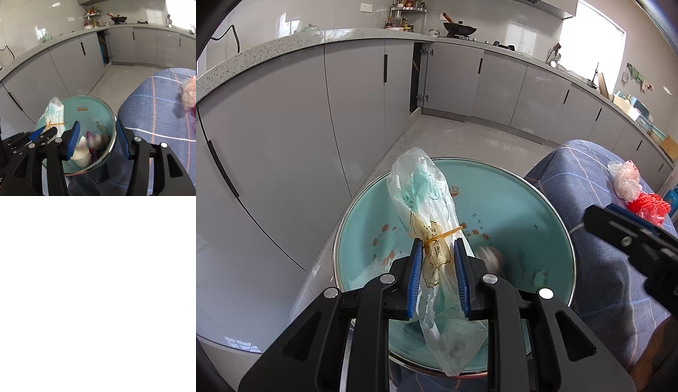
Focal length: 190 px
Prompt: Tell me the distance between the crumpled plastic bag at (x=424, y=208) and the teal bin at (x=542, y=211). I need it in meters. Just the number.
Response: 0.14

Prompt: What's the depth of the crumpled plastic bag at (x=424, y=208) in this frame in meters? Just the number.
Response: 0.13

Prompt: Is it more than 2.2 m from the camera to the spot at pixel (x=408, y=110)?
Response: no

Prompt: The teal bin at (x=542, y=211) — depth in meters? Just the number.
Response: 0.19

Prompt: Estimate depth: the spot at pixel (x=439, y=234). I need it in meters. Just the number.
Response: 0.12

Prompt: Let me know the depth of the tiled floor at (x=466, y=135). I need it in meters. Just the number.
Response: 1.50

